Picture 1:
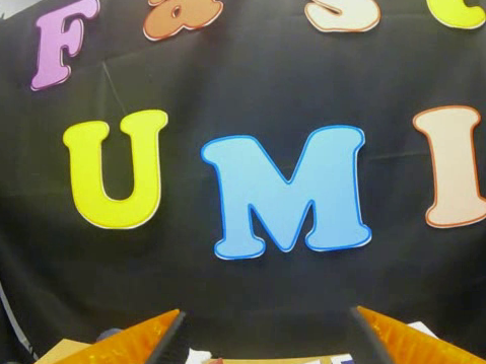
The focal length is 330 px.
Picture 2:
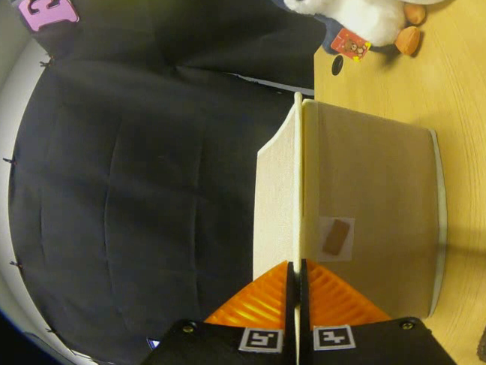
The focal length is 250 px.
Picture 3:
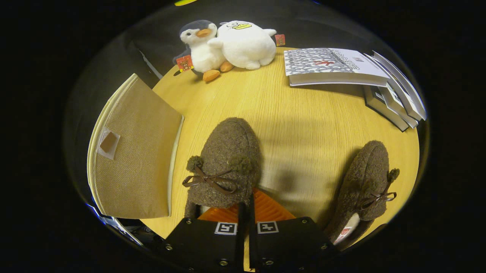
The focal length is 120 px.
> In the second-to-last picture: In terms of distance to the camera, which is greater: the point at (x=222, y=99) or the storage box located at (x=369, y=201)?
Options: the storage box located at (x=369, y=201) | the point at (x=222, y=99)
the point at (x=222, y=99)
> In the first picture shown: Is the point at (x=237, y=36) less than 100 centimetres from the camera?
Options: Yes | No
Yes
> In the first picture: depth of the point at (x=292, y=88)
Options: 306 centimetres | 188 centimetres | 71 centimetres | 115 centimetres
71 centimetres
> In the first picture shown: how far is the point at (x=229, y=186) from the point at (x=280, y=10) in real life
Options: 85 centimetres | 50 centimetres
50 centimetres
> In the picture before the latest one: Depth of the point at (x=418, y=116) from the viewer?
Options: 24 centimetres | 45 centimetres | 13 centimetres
24 centimetres
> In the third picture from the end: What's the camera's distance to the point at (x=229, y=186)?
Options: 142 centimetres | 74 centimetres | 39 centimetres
74 centimetres
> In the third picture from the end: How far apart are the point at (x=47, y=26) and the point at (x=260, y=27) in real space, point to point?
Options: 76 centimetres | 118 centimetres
76 centimetres
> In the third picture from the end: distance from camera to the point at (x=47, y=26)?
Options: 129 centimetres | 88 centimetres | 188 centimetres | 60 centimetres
88 centimetres
